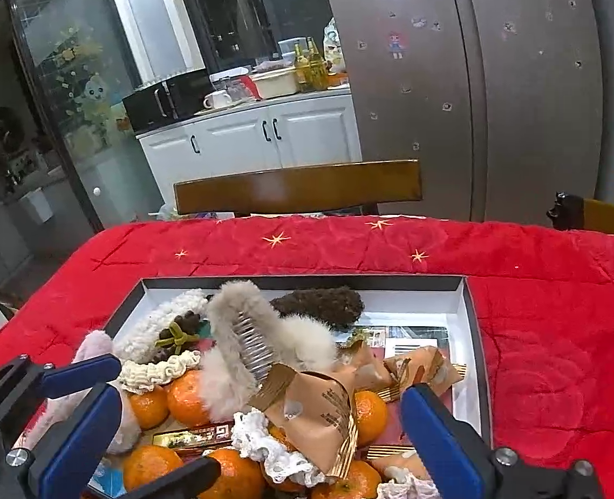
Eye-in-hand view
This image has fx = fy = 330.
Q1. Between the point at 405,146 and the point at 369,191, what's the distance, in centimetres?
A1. 57.5 centimetres

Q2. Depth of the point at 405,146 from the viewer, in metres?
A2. 1.056 metres

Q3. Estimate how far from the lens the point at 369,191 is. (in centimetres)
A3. 58.7 centimetres

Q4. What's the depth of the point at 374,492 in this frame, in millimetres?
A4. 129 millimetres

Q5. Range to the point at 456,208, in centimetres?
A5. 111.6 centimetres

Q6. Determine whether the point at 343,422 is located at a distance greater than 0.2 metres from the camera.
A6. No

